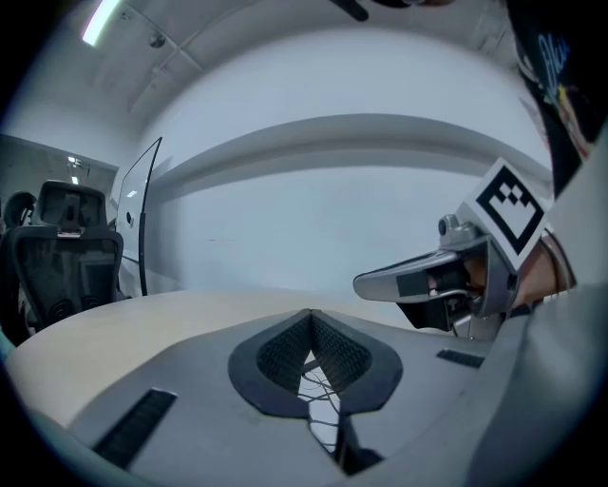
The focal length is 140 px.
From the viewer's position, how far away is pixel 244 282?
2.422 ft

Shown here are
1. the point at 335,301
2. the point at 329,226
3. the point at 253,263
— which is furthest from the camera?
the point at 253,263

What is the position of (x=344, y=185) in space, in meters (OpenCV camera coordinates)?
(0.173, -0.254, 0.606)

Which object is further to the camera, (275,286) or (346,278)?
(275,286)

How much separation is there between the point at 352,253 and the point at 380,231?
149 millimetres

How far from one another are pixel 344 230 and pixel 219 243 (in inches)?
27.88

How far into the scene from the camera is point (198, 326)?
1.023ft

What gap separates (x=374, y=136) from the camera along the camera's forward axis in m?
0.552

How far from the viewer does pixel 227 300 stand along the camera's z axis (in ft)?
1.693

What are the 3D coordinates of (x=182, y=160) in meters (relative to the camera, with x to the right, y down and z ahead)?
(-0.819, -0.551, 0.705)

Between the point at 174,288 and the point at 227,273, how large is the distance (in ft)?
2.370

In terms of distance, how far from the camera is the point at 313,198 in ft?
2.103

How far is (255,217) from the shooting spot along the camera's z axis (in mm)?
722

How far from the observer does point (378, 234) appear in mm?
564

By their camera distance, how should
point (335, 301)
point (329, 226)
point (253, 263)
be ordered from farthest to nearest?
point (253, 263) → point (329, 226) → point (335, 301)

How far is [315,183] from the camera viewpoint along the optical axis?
0.640 m

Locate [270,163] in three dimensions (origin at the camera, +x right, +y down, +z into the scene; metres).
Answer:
(-0.191, -0.430, 0.706)

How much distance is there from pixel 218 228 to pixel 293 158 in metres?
0.589

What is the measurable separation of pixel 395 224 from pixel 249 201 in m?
0.726

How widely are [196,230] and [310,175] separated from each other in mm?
842

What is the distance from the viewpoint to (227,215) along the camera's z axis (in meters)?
0.775

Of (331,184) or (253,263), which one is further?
(253,263)
